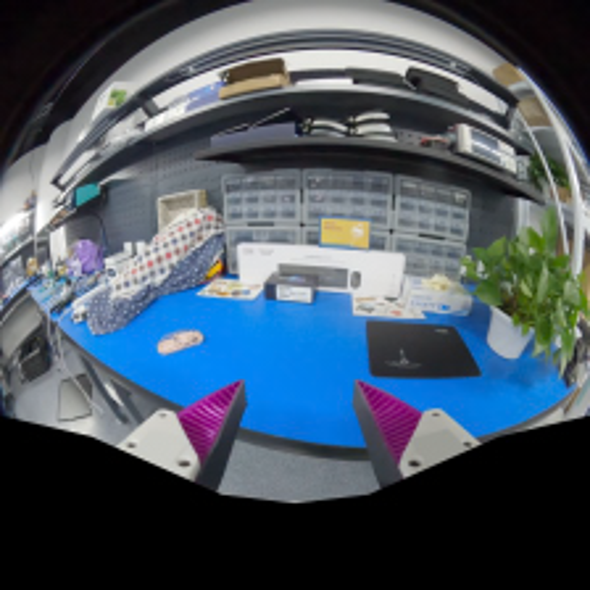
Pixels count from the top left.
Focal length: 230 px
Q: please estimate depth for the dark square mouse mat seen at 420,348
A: 44.2 centimetres
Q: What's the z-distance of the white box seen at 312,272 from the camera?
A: 71.6 centimetres
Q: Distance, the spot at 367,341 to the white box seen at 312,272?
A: 30.9 centimetres
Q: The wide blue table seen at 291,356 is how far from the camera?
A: 44.0 centimetres
